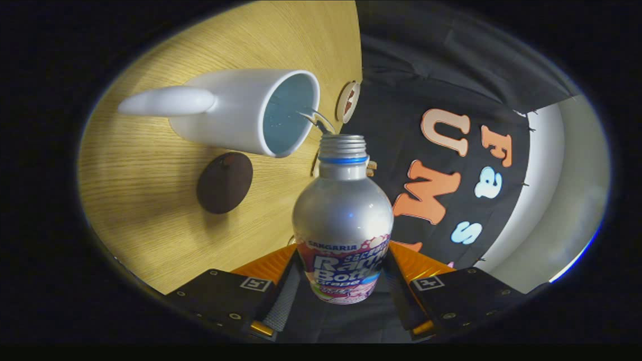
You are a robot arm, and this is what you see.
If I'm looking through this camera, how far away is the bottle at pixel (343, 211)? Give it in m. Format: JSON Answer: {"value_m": 0.092}
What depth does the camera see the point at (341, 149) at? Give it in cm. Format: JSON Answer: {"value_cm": 9.5}
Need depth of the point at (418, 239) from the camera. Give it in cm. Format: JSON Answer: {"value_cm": 75.0}
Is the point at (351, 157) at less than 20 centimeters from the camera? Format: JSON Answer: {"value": true}
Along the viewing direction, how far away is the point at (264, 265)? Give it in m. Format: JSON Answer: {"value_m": 0.102}
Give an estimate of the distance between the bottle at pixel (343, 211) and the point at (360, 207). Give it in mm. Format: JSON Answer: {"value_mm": 10}
